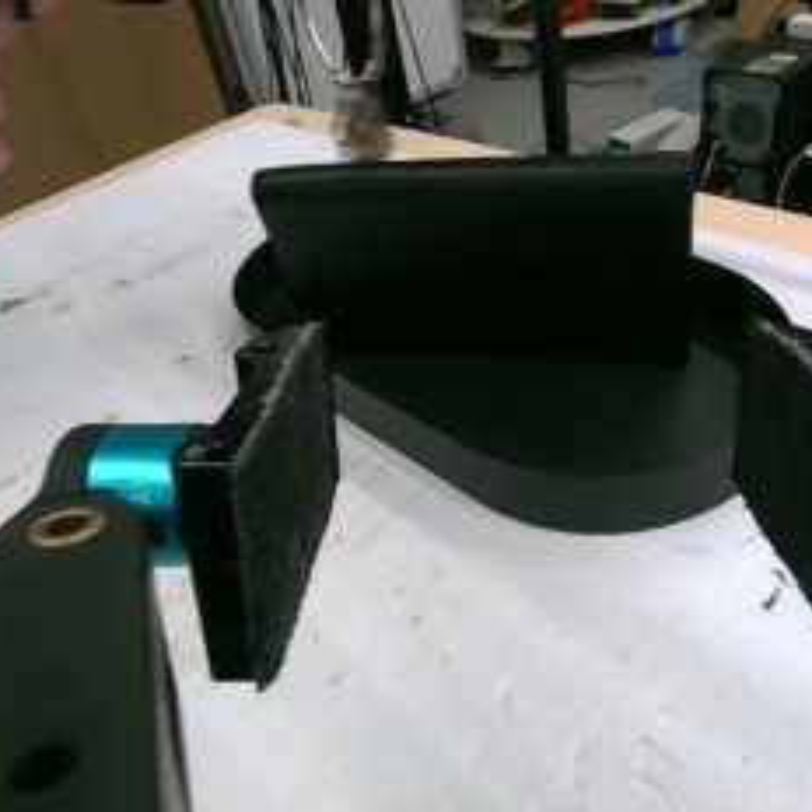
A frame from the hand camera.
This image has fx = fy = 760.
est. length of the black wallet at (495, 253): 7.3 inches.
